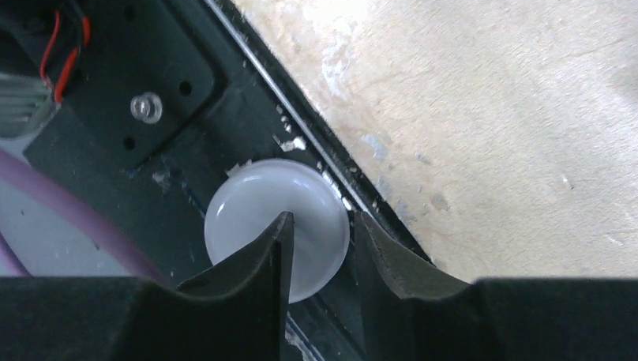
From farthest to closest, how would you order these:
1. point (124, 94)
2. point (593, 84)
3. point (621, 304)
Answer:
1. point (124, 94)
2. point (593, 84)
3. point (621, 304)

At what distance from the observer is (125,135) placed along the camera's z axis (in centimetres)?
16.3

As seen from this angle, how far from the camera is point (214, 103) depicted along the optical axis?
156mm

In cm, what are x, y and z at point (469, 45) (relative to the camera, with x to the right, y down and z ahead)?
(5.9, -5.3, 13.2)

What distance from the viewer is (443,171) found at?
0.143 meters

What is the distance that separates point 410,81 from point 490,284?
0.392 feet

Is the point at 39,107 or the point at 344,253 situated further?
the point at 39,107

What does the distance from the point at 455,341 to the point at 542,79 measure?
5.01 inches

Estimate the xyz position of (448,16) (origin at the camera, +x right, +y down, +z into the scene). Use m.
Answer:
(0.050, -0.064, 0.131)

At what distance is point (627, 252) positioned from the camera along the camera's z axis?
0.432 feet

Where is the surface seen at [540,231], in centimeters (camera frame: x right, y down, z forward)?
(9.2, 2.1, 13.8)

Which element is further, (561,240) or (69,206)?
(69,206)

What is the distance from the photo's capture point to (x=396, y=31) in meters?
0.137

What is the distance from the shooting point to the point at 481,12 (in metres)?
0.128

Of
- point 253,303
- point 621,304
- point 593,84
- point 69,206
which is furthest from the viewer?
point 69,206

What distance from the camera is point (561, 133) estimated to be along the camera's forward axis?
129mm

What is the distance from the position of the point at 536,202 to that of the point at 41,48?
230 millimetres

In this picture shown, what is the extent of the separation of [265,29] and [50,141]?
0.129m

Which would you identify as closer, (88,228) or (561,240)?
(561,240)

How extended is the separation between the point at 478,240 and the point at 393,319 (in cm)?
10.8

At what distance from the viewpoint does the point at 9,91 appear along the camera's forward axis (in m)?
0.171

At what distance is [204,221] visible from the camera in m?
0.169

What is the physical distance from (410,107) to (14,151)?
0.208m
